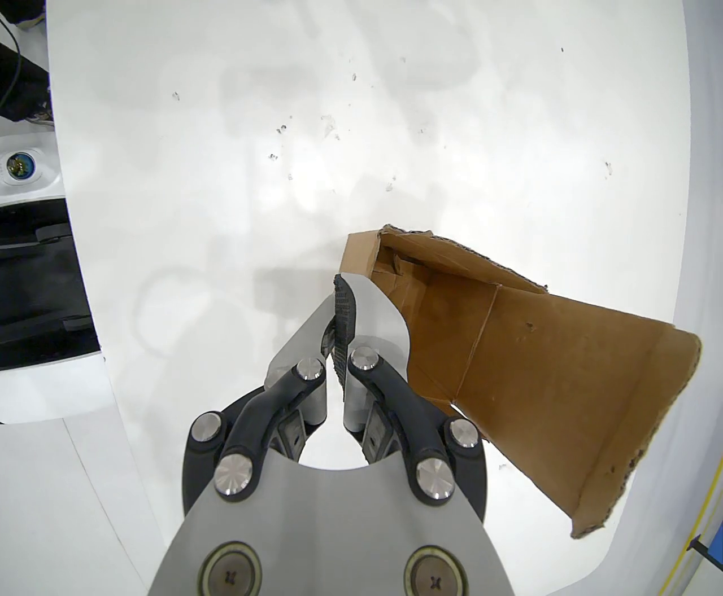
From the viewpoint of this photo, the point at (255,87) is 0.190 meters away.
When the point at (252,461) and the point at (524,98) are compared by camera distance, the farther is the point at (524,98).
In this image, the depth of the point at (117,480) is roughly 0.939 meters.
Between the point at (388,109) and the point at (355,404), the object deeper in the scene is the point at (388,109).
